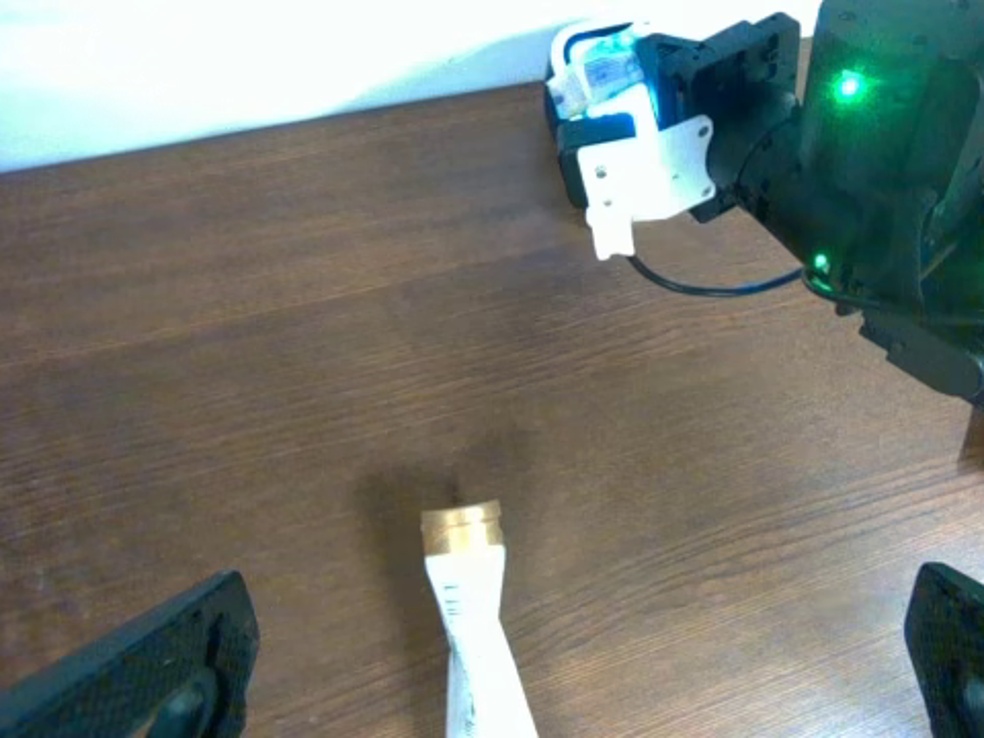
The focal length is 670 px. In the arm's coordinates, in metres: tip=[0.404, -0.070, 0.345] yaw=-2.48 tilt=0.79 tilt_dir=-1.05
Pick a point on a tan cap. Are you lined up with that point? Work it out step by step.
Tan cap: at (458, 529)
Going straight down, the gripper lands at: (506, 598)
Offset right in the picture ≈ -0.031 m
Offset up in the picture ≈ 0.037 m
Picture right, in the arm's axes = (cos(yaw), sin(yaw)) = (cos(-2.48), sin(-2.48)) = (-0.789, -0.614)
Picture up, in the arm's axes = (-sin(yaw), cos(yaw)) = (0.614, -0.789)
Move = offset right × picture right + offset up × picture up = -0.031 × (-0.789, -0.614) + 0.037 × (0.614, -0.789) = (0.047, -0.010) m
New position = tip + move = (0.404, -0.070) + (0.047, -0.010) = (0.451, -0.080) m
Distance to move = √(0.047² + (-0.010)²) = 0.048 m
Lined up (within 0.02 m)? 0.048 ≥ 0.02, so no
